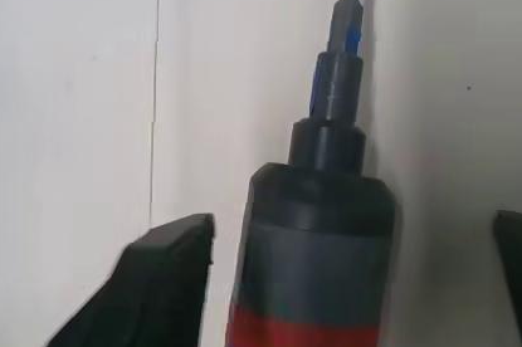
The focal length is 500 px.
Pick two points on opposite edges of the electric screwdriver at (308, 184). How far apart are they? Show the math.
Physical size ≈ 3.0 cm
Opposite edges: (251, 176), (395, 198)
Size in the image = sqrt((395 - 251)^2 + (198 - 176)^2) = 146 px
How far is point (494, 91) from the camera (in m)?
0.102
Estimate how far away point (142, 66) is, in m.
0.177
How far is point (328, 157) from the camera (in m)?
0.097
